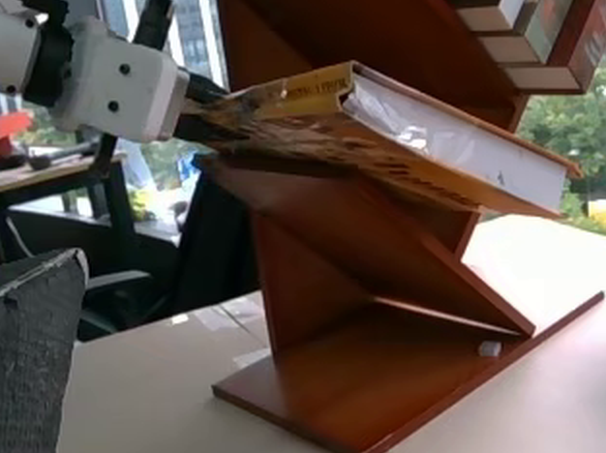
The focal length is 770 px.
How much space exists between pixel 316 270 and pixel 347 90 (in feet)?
0.972

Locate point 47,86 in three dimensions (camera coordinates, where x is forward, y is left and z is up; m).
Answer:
(0.385, 0.132, 0.072)

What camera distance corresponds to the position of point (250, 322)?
66.2 cm

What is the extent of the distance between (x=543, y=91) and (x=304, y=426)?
245mm

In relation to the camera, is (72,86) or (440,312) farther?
(440,312)

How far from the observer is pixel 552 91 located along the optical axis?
1.443 feet

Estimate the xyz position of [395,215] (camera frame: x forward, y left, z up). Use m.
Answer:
(0.445, -0.053, 0.006)

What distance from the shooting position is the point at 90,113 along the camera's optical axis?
1.205 feet

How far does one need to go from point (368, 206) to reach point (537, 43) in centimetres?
12.9

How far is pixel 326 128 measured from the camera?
0.341 meters

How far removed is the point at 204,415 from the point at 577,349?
0.251 m

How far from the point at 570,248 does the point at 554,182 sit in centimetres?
28.6

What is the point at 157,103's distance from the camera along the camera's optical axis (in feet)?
1.191

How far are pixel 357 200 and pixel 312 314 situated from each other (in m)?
0.169

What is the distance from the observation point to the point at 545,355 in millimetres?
501

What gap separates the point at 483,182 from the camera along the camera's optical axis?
0.368m

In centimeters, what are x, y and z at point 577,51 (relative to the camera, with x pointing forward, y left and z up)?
(41.4, -15.0, 9.6)

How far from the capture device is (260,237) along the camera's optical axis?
0.546m

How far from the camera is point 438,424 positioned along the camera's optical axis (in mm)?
453
